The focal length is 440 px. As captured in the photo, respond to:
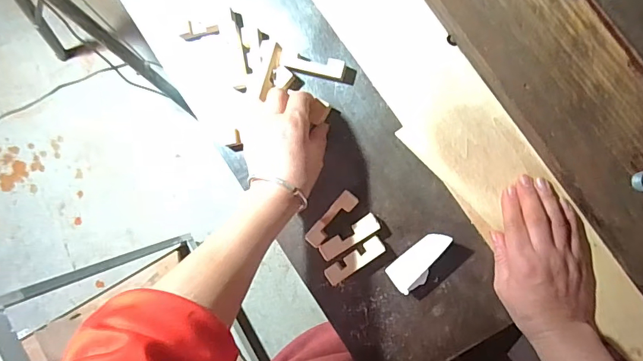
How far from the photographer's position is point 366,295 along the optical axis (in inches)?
21.37

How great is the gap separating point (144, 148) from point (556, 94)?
4.070ft

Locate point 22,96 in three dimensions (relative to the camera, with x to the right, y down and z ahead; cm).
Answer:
(-101.5, -28.6, 148.7)

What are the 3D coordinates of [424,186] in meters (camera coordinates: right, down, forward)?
(0.126, 0.007, 0.532)

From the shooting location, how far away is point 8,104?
1496 millimetres

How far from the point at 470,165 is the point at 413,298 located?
173 millimetres

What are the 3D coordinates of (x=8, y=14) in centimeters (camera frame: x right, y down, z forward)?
(-103.3, -54.8, 144.3)

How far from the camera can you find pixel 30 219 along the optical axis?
147.6 cm

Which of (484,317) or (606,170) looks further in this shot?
(484,317)

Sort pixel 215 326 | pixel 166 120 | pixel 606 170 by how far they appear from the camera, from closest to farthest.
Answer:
pixel 215 326
pixel 606 170
pixel 166 120

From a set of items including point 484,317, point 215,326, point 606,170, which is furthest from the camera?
point 484,317

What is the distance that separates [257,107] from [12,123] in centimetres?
138.2

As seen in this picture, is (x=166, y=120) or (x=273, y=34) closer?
(x=273, y=34)

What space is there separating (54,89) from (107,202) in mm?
422

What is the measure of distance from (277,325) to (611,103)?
3.747ft

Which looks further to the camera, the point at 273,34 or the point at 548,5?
the point at 273,34

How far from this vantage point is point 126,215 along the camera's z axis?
4.690ft

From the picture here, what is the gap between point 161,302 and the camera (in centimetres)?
33.5

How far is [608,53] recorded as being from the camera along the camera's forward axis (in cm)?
44.5

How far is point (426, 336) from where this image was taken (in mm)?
531

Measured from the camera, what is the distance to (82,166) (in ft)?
4.79

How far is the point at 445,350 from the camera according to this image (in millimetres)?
528

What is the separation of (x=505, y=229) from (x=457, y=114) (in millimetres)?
140
